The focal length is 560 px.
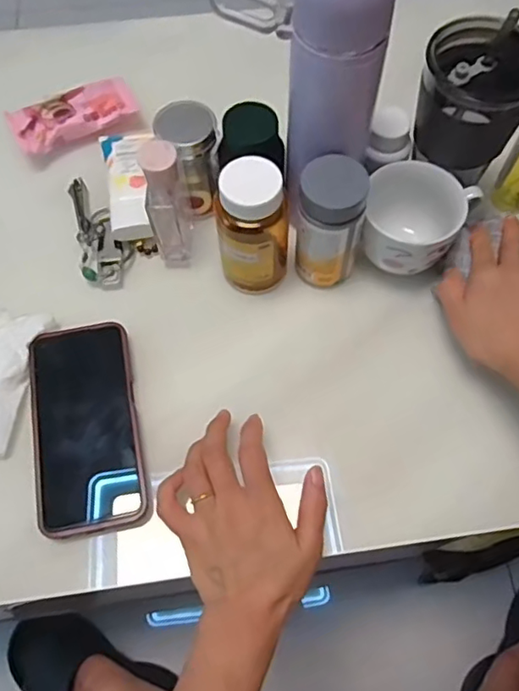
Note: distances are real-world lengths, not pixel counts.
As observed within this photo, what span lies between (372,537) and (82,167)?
47.8cm

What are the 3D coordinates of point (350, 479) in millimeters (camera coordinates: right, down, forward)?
(96, 142, 581)

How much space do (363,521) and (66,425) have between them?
32.3 cm

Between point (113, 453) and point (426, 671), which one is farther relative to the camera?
point (426, 671)

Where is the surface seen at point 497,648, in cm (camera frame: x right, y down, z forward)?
(32.4, 41.4, 73.5)

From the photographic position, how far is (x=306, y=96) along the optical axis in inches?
16.09

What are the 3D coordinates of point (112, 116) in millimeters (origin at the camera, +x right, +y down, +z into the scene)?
(-143, -222, 564)

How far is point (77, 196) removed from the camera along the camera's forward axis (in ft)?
1.75

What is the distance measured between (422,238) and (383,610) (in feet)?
1.85

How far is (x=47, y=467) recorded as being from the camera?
42.1 centimetres

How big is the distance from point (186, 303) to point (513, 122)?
0.30 metres

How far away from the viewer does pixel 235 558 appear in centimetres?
37.1

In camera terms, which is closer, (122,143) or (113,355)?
(113,355)

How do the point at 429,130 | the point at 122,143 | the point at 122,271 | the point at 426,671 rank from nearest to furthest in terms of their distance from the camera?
the point at 429,130
the point at 122,271
the point at 122,143
the point at 426,671

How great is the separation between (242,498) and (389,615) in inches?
21.25

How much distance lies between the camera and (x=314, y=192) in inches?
16.13

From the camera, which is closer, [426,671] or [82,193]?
[82,193]

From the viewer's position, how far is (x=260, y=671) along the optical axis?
0.35m

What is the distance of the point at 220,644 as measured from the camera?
13.66 inches

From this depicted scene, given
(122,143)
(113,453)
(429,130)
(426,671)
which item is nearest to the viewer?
(113,453)

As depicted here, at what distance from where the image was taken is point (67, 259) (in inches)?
20.60

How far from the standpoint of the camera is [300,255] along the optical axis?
1.587 feet

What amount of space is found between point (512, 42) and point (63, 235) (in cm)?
40.4
